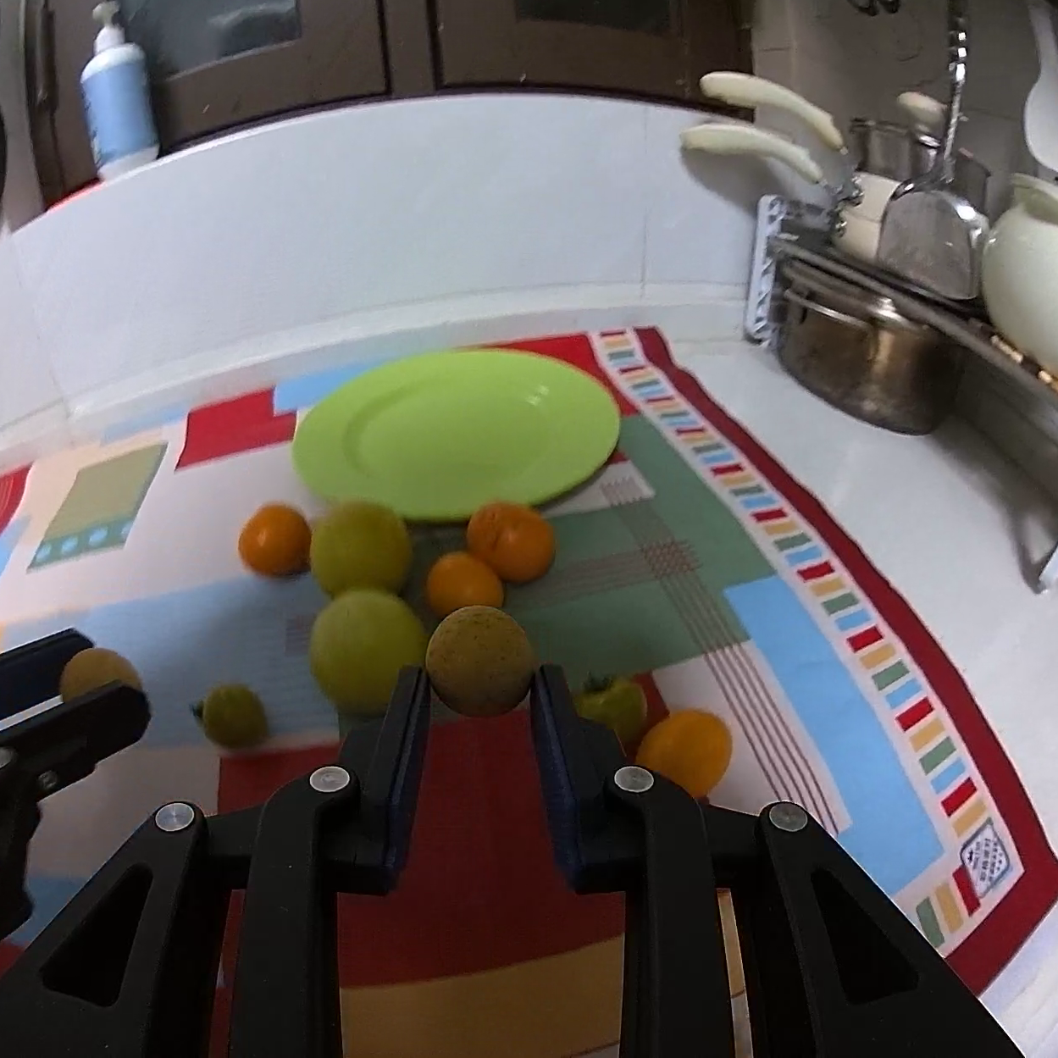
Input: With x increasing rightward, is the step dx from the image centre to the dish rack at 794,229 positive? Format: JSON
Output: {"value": "yes"}
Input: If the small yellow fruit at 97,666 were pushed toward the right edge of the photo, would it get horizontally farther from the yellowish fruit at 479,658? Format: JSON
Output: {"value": "no"}
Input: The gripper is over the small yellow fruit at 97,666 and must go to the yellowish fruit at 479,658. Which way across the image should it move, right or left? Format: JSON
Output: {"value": "right"}
